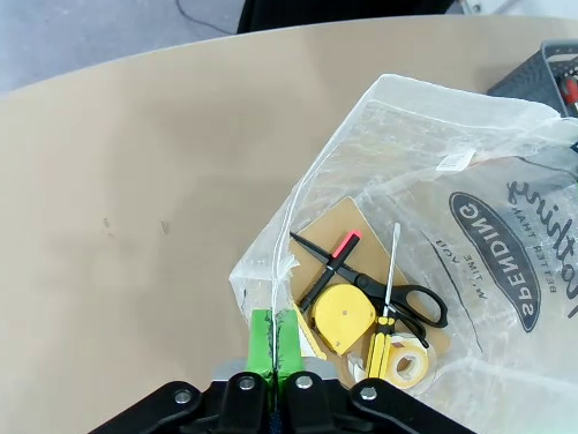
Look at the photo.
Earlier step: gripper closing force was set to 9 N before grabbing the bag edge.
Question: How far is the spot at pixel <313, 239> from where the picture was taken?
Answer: Around 41.6 cm

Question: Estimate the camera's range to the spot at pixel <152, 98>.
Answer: Around 42.1 cm

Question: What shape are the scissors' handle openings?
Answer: They're rounded, oval-like loops.

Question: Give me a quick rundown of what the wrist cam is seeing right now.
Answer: Green-tipped gripper fingers are closed at the edge of a clear printed bag on a beige, curved-edge table. Inside the bag are scissors, a marker, a screwdriver and a few other bits of stationery and tools. A dark mesh basket sits at the upper right, with grey floor beyond the table.

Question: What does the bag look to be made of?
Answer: thin clear plastic

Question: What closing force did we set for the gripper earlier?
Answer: It was set to 9 N.

